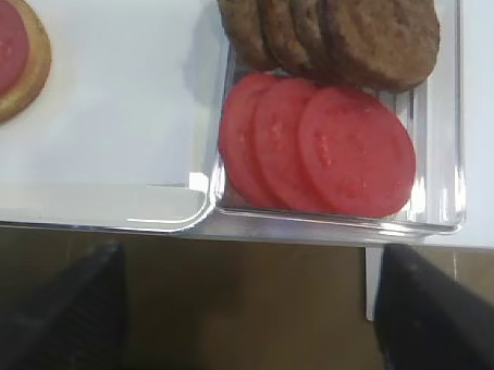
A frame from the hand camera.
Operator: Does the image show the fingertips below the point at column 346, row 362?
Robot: No.
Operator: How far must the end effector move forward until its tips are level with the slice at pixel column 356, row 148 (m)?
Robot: Roughly 0.188 m.
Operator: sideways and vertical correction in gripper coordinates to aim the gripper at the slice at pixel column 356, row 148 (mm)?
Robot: 61 mm right and 32 mm down.
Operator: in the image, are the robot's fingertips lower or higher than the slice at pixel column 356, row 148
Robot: Lower.
